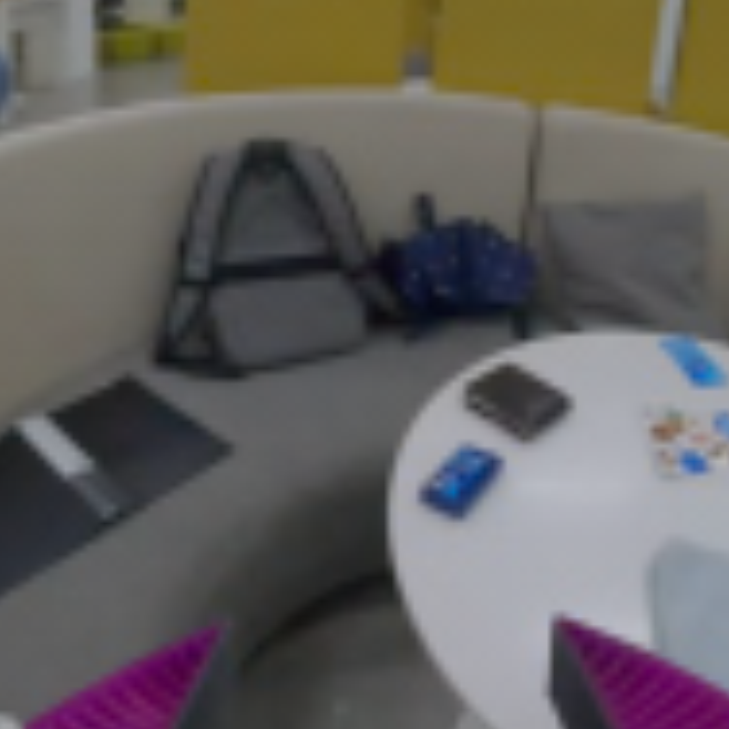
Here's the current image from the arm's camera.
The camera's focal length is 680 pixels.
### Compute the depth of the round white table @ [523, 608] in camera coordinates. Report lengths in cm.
About 60.0cm

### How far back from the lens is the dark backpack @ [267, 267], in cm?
About 134.9cm

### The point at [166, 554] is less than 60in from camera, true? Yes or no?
Yes

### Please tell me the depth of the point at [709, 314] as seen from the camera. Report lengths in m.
About 1.442m

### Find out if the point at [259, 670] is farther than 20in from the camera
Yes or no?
Yes

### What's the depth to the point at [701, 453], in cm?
About 79.6cm

